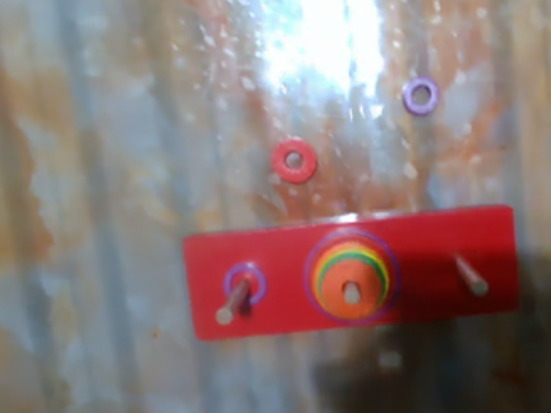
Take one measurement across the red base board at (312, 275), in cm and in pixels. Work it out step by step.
Actual span ≈ 18.0 cm
Edge pixels: (188, 287), (516, 257)
Apparent span = √((516 - 188)² + (287 - 257)²) = 329 px
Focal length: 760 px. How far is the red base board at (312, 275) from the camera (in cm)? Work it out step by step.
Distance from the camera = focal length · actual span / apparent span = 760 · 18.0 / 329 = 41.6 cm
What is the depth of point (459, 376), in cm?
43.2
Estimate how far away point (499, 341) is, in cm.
42.8
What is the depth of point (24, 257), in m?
0.427
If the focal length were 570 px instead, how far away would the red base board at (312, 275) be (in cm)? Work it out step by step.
Distance from the camera = focal length · actual span / apparent span = 570 · 18.0 / 329 = 31.2 cm
